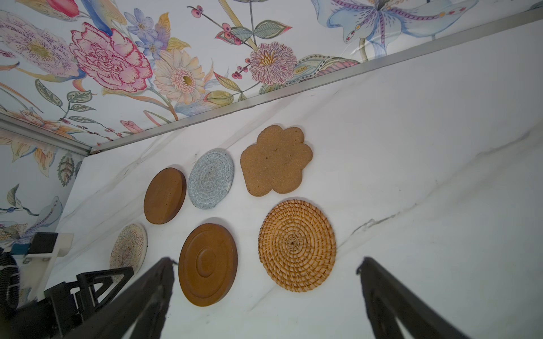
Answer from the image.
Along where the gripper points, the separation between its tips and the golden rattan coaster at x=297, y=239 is 12.3 cm.
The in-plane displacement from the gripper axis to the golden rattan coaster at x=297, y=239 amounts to 4.1 cm right and 11.2 cm down.
